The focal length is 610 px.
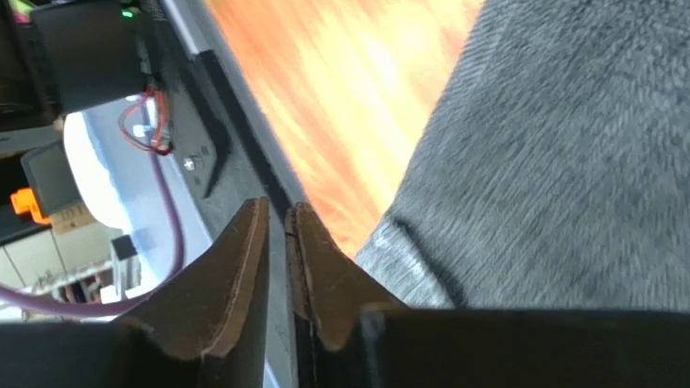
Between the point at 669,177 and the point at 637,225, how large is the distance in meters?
0.013

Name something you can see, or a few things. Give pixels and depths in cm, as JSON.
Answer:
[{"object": "napkin", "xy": [674, 87], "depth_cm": 10.3}]

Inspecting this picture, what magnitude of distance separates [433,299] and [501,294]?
0.028m

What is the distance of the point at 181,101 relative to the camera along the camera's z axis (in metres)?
0.326

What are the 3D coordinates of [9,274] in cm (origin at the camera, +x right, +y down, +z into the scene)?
(-189.9, 45.9, 330.7)

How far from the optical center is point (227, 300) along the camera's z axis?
85mm

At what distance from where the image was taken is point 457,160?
15.8cm

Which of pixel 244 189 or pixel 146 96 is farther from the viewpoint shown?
pixel 146 96

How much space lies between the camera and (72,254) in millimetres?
3243

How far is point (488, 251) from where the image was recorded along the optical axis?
0.531 feet

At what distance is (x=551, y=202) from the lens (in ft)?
0.448

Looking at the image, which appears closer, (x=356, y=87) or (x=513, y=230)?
(x=513, y=230)

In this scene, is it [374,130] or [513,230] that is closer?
[513,230]

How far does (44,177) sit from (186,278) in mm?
3273

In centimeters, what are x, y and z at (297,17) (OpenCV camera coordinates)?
(-1.7, -6.1, 20.6)

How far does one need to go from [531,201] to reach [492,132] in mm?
18

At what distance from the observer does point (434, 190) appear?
6.76 inches

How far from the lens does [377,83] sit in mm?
179
